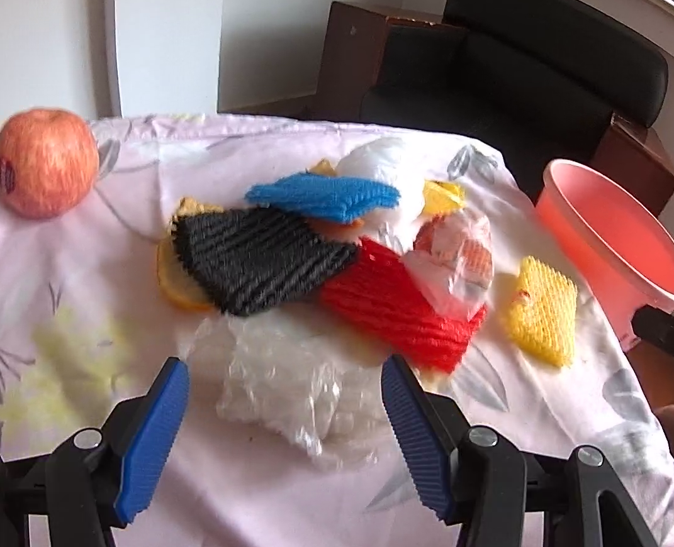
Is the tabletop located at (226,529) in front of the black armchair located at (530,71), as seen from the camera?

yes

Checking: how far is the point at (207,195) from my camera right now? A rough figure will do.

approx. 27 centimetres

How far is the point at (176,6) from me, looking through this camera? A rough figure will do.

approx. 67 centimetres

